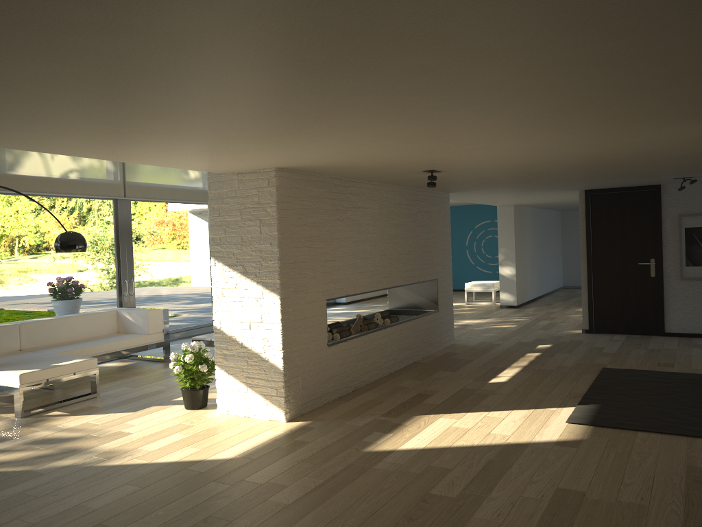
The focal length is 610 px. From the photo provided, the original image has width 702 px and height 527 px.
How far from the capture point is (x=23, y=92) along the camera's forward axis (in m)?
2.22

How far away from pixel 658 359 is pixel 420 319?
254 centimetres

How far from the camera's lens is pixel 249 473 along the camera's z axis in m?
3.65

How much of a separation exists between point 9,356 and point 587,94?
18.9ft

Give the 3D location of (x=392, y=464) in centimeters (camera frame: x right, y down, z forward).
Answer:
(25, 127, 370)

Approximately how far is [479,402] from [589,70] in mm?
3401

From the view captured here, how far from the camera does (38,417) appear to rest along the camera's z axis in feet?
16.7

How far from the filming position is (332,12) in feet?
5.13

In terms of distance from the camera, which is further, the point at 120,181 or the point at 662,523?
the point at 120,181

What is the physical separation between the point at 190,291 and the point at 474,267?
818cm

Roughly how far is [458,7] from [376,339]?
4.67 m

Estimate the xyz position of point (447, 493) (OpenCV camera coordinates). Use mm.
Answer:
(517, 1272, 3262)

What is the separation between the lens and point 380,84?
7.52 feet

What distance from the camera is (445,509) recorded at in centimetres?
306

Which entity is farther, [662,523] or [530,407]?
[530,407]

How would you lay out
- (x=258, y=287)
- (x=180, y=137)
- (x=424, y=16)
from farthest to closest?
(x=258, y=287) > (x=180, y=137) > (x=424, y=16)

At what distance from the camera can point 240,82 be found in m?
2.20

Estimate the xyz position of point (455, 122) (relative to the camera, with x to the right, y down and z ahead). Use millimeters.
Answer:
(534, -680, 3105)

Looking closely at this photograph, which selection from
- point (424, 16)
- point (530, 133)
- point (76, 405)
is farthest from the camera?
point (76, 405)

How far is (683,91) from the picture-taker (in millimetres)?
2605

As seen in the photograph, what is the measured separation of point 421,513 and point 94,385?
152 inches

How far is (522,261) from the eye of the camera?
467 inches

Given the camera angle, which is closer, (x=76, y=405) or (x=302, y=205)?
(x=302, y=205)
